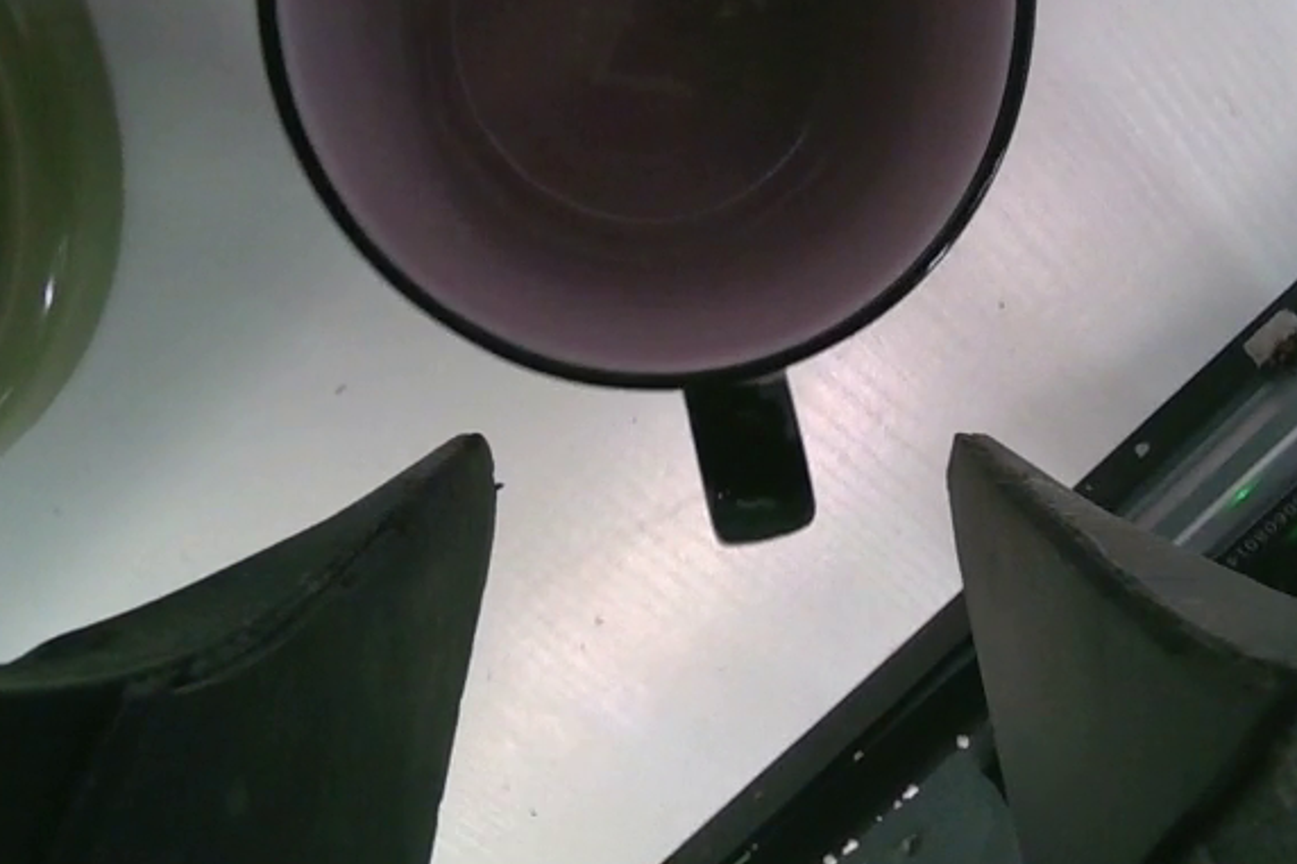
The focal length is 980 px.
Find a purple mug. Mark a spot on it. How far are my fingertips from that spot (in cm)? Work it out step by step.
Where the fingertips would meet: pixel (722, 454), depth ~ 14.9 cm
Purple mug: pixel (651, 66), depth ~ 19.1 cm
Ahead = object depth - fingertip depth = 19.1 - 14.9 = 4.2 cm
Right of the fingertips ~ -1.4 cm
Down from the fingertips ~ -7.1 cm
Distance = sqrt(ahead**2 + right**2 + down**2) = sqrt(4.2**2 + (-1.4)**2 + (-7.1)**2) = 8.4 cm
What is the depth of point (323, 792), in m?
0.087
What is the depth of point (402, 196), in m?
0.126
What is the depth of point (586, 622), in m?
0.227
